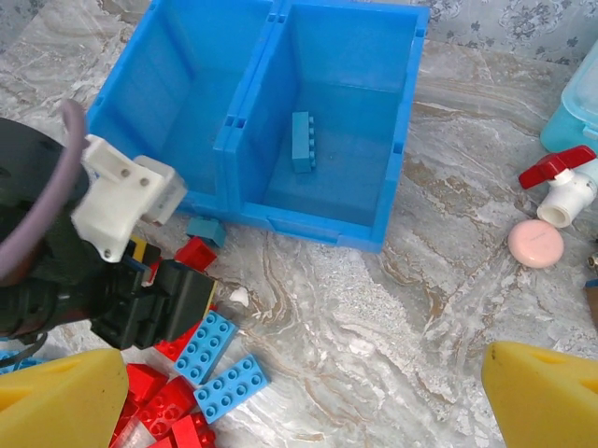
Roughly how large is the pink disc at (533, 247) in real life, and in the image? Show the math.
True size ~ 4.8 cm
Edges: (525, 265), (546, 223)
Apparent size = sqrt((546 - 525)**2 + (265 - 223)**2) = 47 px
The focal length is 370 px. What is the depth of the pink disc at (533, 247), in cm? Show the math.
Depth = focal length * true size / apparent size = 370 * 4.8 / 47 = 37.8 cm
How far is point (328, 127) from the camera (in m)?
0.451
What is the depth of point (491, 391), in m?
0.091
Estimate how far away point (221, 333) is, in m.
0.353
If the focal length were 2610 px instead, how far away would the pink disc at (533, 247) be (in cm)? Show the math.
Depth = focal length * true size / apparent size = 2610 * 4.8 / 47 = 266.6 cm
